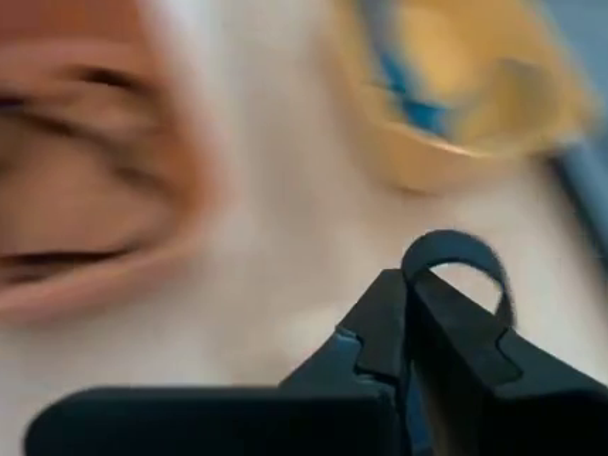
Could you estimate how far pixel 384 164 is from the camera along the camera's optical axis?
32.0 centimetres

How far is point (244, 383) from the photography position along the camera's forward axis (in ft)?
0.858

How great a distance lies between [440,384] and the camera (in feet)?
0.256

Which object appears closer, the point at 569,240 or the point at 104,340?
the point at 104,340

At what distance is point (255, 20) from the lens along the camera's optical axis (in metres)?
0.368

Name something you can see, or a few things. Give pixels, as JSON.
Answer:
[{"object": "dark rubber band", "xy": [459, 259]}]

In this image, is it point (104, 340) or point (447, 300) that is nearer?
point (447, 300)

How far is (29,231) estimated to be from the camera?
27.0 centimetres

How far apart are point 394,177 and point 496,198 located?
3.57 inches

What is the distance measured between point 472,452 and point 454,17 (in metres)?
0.404

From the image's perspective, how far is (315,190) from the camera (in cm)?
31.8

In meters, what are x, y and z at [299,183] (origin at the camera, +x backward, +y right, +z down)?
(-0.318, -0.002, -0.031)

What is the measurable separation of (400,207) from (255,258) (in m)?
0.109

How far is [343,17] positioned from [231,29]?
94 millimetres

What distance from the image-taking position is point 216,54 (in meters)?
0.348

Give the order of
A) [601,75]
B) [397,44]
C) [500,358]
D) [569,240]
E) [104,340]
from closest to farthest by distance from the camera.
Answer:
1. [500,358]
2. [104,340]
3. [569,240]
4. [397,44]
5. [601,75]

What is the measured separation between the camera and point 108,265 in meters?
0.267

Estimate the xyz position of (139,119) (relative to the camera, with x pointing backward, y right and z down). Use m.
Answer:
(-0.309, -0.105, -0.070)
